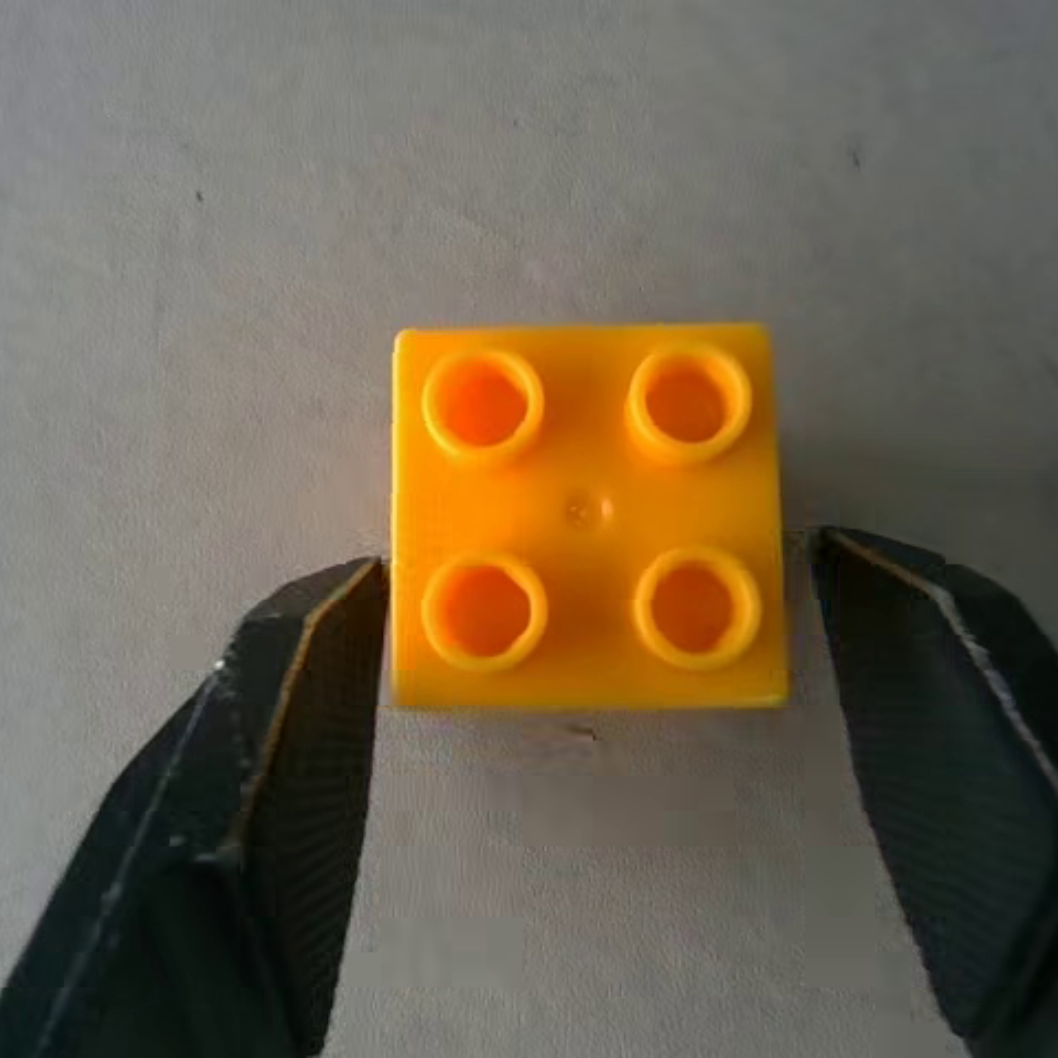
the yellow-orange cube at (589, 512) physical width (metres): 0.035
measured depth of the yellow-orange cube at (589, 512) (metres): 0.080
